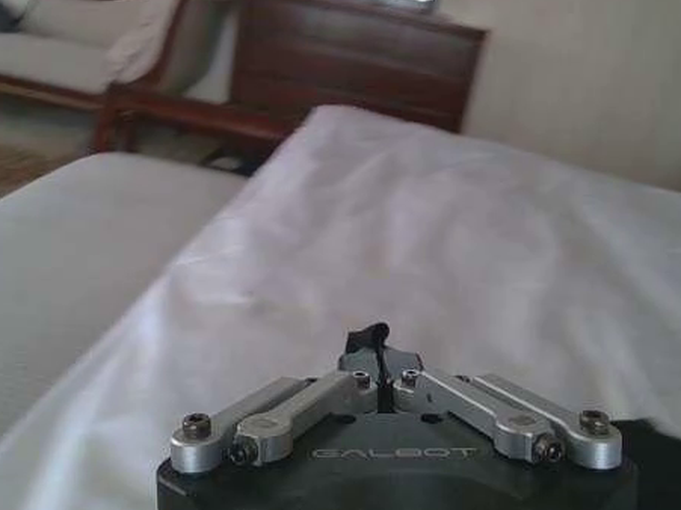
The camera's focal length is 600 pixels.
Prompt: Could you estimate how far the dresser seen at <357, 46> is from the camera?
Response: It's about 9.0 ft away.

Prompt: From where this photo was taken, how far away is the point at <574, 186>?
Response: I'd estimate 3.7 ft.

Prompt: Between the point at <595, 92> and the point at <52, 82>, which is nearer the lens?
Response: It looks like the point at <52, 82> is nearer.

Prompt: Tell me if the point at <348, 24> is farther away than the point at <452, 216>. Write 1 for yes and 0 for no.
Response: 1

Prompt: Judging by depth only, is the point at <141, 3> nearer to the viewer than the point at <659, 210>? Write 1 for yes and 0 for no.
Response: 0

